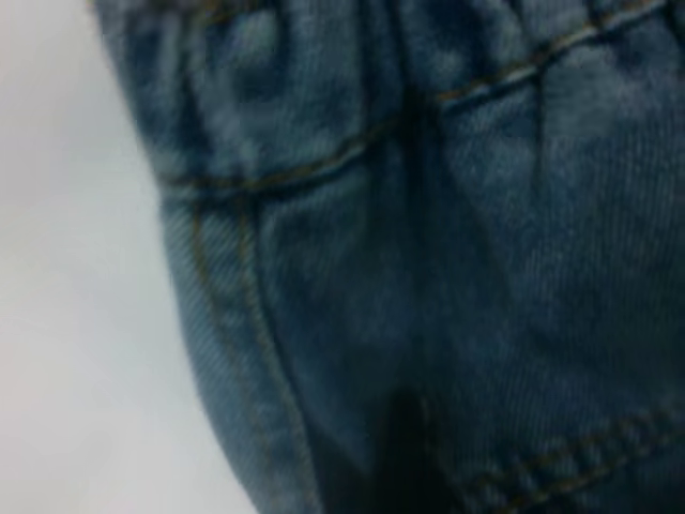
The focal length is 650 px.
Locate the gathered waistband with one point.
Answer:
(321, 97)

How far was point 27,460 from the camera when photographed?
0.186 metres

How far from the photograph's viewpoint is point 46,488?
7.41 inches
